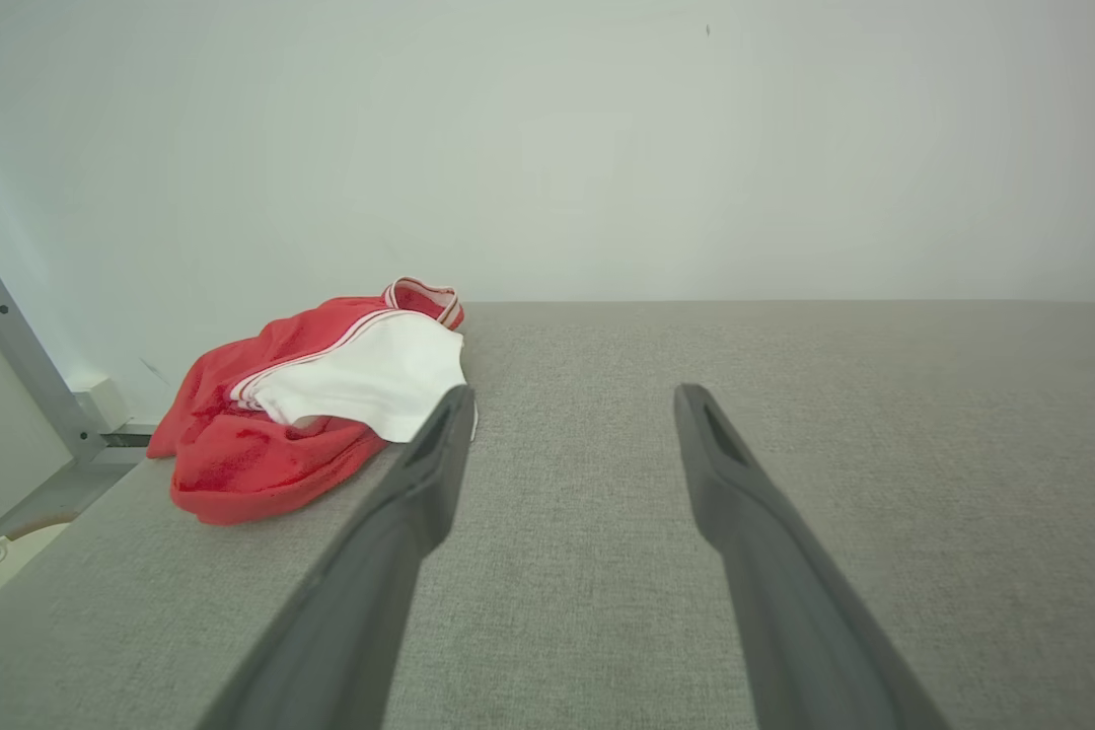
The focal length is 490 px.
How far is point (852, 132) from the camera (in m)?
0.535
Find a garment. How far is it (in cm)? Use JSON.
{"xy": [321, 388], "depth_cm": 27.3}
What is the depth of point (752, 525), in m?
0.075
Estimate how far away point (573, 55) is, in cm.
52.4
